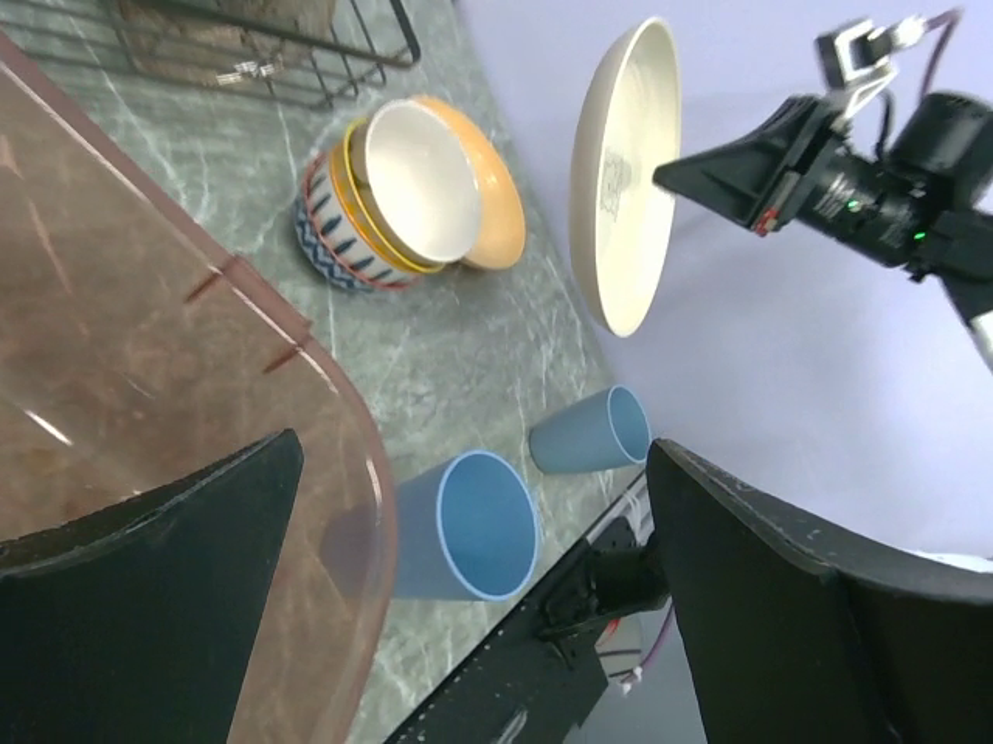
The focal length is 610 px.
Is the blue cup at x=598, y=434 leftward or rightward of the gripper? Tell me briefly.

The answer is right.

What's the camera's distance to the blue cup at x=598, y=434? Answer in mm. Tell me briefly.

564 mm from the camera.

